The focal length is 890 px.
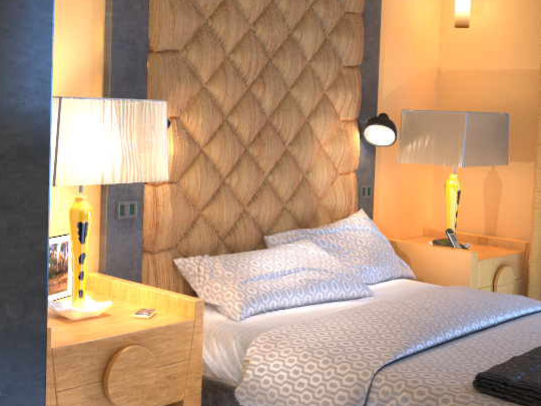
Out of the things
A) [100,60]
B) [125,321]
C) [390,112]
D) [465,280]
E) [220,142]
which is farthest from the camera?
[390,112]

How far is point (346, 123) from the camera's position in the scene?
484cm

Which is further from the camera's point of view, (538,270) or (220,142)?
(538,270)

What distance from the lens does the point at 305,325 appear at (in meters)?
3.53

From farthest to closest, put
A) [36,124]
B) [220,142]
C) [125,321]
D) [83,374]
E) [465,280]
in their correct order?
[465,280] > [220,142] > [125,321] > [83,374] > [36,124]

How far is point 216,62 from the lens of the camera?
407cm

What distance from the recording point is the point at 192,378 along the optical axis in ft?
10.9

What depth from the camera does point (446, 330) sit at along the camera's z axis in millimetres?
3473

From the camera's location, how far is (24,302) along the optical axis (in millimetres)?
2114

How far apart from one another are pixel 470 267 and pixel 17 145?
10.5ft

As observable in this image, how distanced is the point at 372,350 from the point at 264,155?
4.66 ft

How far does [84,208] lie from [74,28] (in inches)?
32.6

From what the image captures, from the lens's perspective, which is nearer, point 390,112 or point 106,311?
point 106,311

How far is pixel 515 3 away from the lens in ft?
17.1

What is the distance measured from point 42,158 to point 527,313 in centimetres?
255

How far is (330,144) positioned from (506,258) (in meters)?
1.21

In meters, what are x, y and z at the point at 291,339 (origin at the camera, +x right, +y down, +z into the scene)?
(0.08, 0.51, 3.39)

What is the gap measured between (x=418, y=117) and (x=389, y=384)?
7.30ft

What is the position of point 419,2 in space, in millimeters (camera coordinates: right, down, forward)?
(910, -1226, 5386)

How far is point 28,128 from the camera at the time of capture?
2.07 m

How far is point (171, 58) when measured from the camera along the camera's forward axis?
12.7 ft

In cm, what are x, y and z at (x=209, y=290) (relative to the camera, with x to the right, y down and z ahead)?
(-26, 37, 386)
